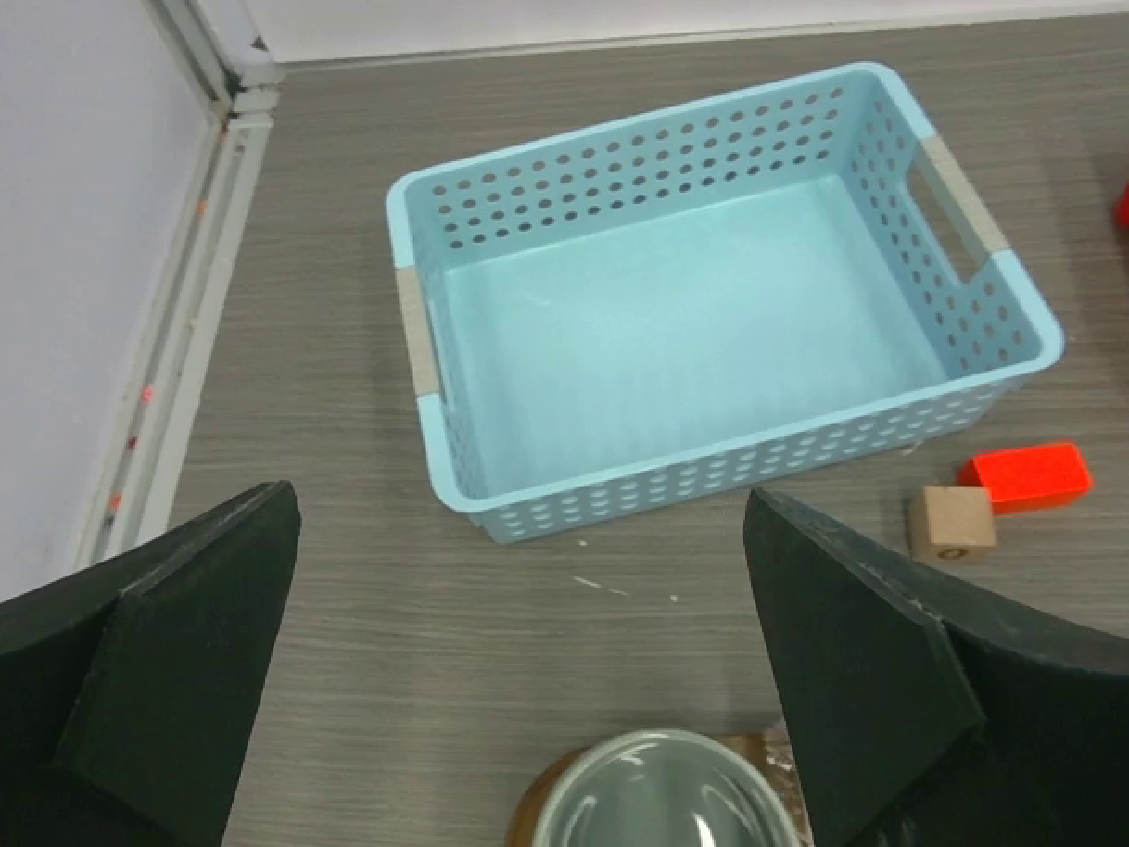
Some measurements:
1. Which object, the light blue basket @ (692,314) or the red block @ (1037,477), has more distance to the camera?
light blue basket
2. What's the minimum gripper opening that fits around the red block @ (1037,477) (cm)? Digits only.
3.0
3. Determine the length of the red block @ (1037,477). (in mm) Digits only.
50
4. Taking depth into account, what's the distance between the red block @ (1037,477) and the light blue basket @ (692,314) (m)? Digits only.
0.199
